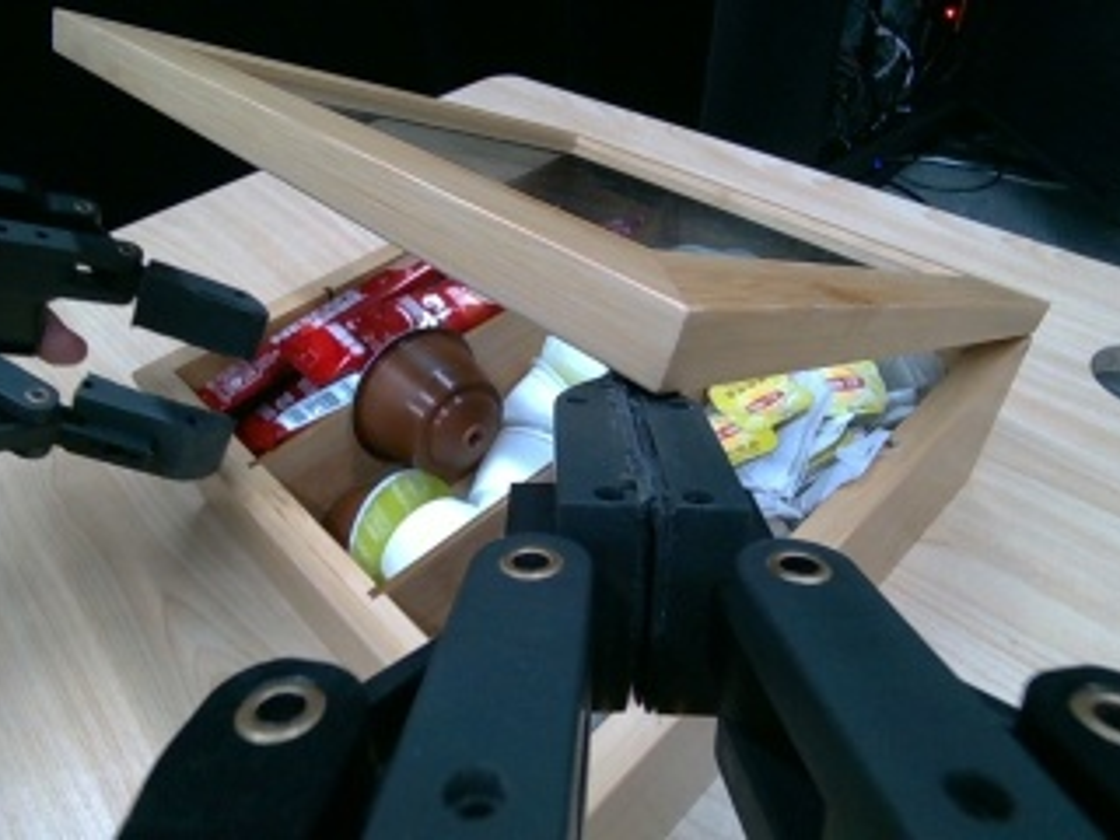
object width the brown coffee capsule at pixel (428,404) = 5 centimetres
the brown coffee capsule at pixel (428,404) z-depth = 25 centimetres
